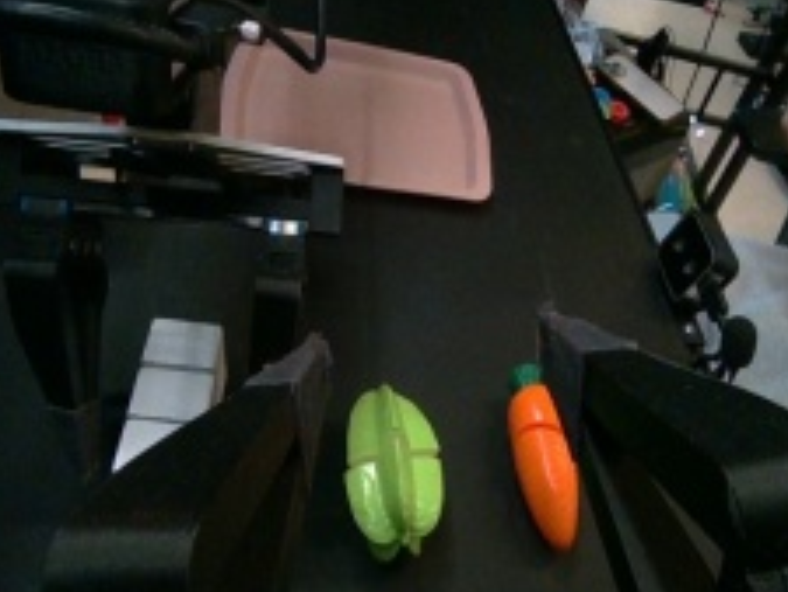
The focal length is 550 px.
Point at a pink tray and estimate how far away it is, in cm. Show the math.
Location: (397, 120)
Edge pixels: (226, 88), (487, 140)
Size in the image = sqrt((487 - 226)**2 + (140 - 88)**2) = 266 px
Actual size ~ 22.5 cm
Depth = focal length * actual size / size in the image = 550 * 22.5 / 266 = 46.5 cm
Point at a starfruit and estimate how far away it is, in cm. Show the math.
Location: (394, 478)
Edge pixels: (344, 480), (441, 462)
Size in the image = sqrt((441 - 344)**2 + (480 - 462)**2) = 99 px
Actual size ~ 4.9 cm
Depth = focal length * actual size / size in the image = 550 * 4.9 / 99 = 27.2 cm
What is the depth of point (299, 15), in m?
0.55
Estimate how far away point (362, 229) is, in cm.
41.4
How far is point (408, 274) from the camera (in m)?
0.40
